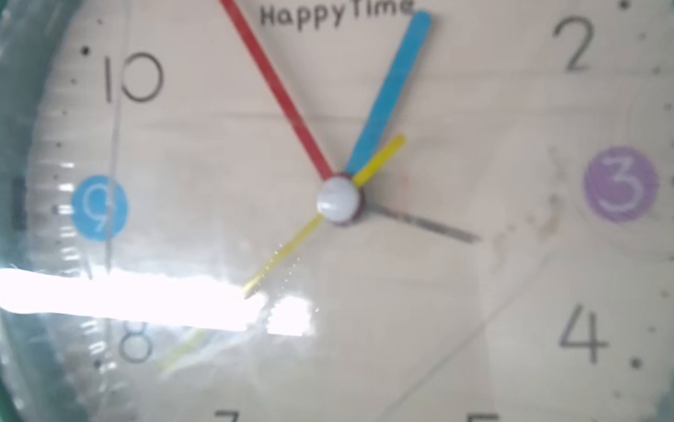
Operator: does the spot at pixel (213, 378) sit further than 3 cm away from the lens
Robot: Yes.
